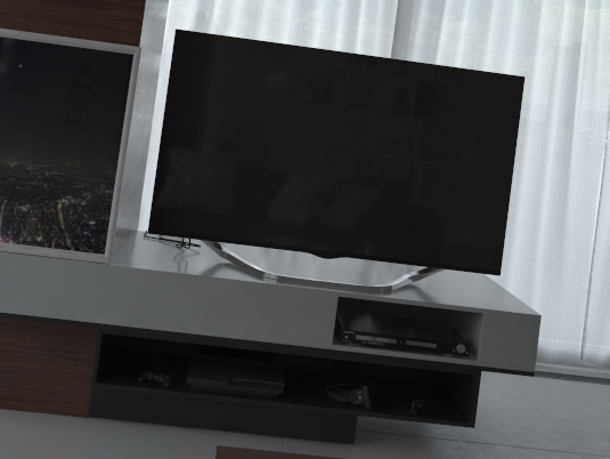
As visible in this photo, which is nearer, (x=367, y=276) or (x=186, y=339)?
(x=186, y=339)

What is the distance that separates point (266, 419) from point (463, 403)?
2.21ft

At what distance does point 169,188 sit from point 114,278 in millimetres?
370

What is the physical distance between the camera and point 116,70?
325cm

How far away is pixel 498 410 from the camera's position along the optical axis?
13.5 ft

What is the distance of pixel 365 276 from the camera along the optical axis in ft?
12.2

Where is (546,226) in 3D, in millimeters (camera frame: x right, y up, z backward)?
(1181, 15, -4935)

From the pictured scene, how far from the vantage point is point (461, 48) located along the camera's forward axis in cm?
483

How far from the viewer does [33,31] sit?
323cm

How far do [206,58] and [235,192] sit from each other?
0.47 m

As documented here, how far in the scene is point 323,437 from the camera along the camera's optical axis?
11.3ft

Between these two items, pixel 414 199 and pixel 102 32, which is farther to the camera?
pixel 414 199

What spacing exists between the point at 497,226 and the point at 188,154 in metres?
1.10

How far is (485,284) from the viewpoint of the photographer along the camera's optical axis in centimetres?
390

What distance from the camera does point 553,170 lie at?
490 cm

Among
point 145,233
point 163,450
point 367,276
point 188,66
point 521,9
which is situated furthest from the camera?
point 521,9

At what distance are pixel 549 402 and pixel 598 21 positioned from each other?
5.99ft

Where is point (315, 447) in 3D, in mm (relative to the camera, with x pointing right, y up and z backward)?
(36, -692, -3395)

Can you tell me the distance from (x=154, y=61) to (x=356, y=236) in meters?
1.04

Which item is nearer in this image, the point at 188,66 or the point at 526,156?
the point at 188,66

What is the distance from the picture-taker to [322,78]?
345cm

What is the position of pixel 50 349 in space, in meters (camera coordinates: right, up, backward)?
(-0.82, -0.38, -3.36)

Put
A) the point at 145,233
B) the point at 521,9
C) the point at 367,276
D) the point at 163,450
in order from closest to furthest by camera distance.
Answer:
the point at 163,450
the point at 367,276
the point at 145,233
the point at 521,9
